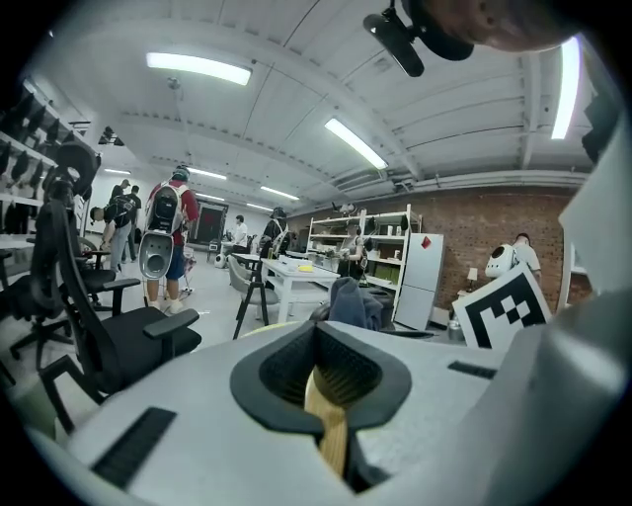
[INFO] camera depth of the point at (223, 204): 5.1 m
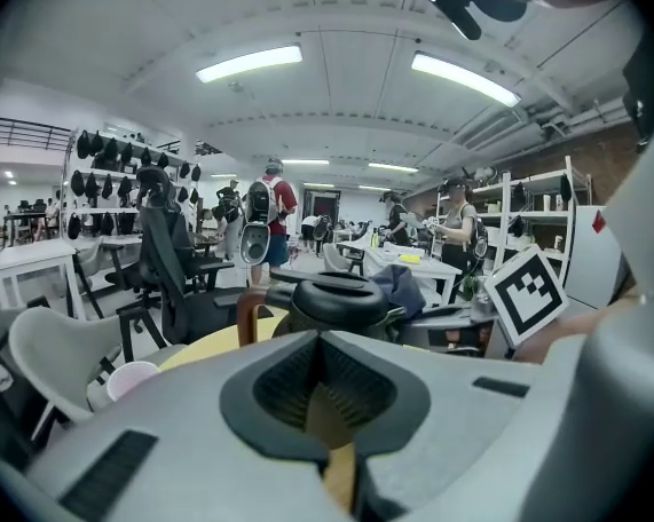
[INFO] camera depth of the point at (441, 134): 2.4 m
